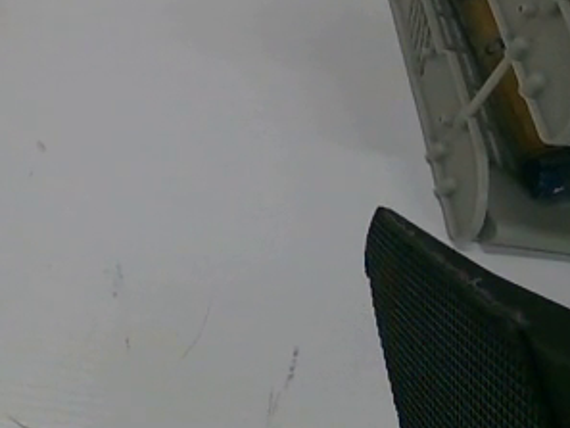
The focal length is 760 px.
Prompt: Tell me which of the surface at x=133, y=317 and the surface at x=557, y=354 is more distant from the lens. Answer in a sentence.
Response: The surface at x=133, y=317 is deeper.

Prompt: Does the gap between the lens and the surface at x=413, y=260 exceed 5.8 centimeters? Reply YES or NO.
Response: YES

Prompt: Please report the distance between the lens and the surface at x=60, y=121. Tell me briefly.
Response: Around 46.3 centimeters.

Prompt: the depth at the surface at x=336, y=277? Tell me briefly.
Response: About 46.5 centimeters from the camera.

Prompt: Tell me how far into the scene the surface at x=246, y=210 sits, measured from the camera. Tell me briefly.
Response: About 47.1 centimeters.

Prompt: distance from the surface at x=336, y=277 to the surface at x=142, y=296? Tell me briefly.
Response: 11.9 centimeters

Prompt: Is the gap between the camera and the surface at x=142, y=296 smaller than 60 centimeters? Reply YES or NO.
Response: YES

